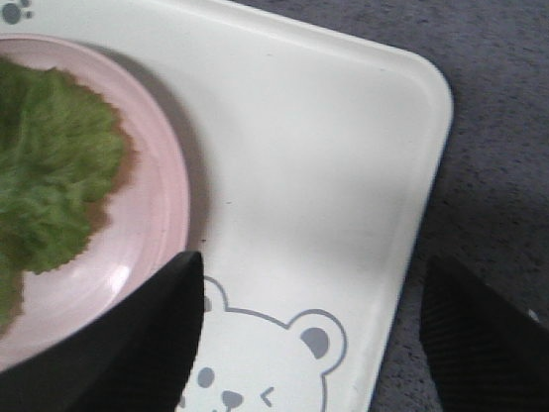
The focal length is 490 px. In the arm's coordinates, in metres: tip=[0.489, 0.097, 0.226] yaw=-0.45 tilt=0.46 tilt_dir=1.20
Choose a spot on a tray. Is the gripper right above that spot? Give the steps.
Tray: pixel (311, 128)
Where the gripper would land: (322, 245)
Error right in the picture ≈ -0.008 m
Error up in the picture ≈ 0.069 m
Picture right, in the arm's axes = (cos(yaw), sin(yaw)) = (cos(-0.45), sin(-0.45)) = (0.900, -0.435)
Picture up, in the arm's axes = (-sin(yaw), cos(yaw)) = (0.435, 0.900)
Move = error right × picture right + error up × picture up = -0.008 × (0.900, -0.435) + 0.069 × (0.435, 0.900) = (0.023, 0.066) m
Goal = tip + move = (0.489, 0.097) + (0.023, 0.066) = (0.512, 0.163) m
Distance to move = √(0.023² + 0.066²) = 0.070 m
Lined up (within 0.02 m)? 0.070 ≥ 0.02, so no
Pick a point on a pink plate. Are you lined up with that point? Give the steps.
Pink plate: pixel (142, 232)
Where the gripper would land: (322, 245)
Error right in the picture ≈ -0.104 m
Error up in the picture ≈ 0.006 m
Picture right, in the arm's axes = (cos(yaw), sin(yaw)) = (cos(-0.45), sin(-0.45)) = (0.900, -0.435)
Picture up, in the arm's axes = (-sin(yaw), cos(yaw)) = (0.435, 0.900)
Move = error right × picture right + error up × picture up = -0.104 × (0.900, -0.435) + 0.006 × (0.435, 0.900) = (-0.091, 0.051) m
Goal = tip + move = (0.489, 0.097) + (-0.091, 0.051) = (0.398, 0.148) m
Distance to move = √((-0.091)² + 0.051²) = 0.104 m
Lined up (within 0.02 m)? 0.104 ≥ 0.02, so no
